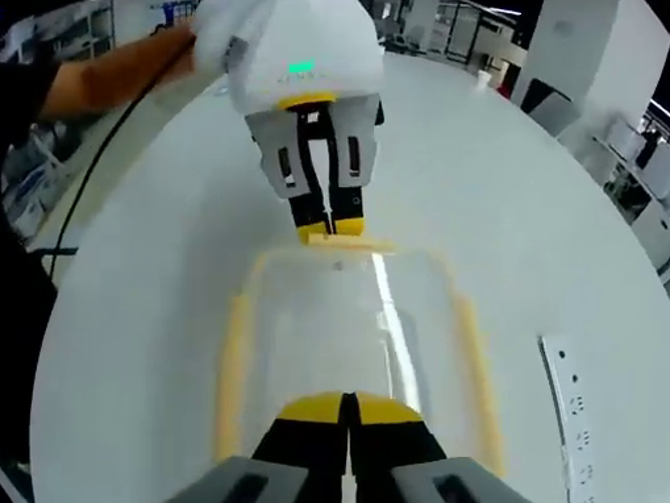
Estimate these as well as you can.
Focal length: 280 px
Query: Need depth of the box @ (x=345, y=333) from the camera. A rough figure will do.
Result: 23 cm.
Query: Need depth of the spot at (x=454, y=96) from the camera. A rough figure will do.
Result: 77 cm.
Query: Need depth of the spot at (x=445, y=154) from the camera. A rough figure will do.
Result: 45 cm.
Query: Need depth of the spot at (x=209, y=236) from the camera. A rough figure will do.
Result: 29 cm.
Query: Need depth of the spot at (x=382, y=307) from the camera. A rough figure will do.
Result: 25 cm.
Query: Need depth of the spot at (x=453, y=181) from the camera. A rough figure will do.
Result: 40 cm.
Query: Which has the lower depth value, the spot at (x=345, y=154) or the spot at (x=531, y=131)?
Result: The spot at (x=345, y=154).
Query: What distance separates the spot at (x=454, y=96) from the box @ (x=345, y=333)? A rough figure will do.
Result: 89 cm.
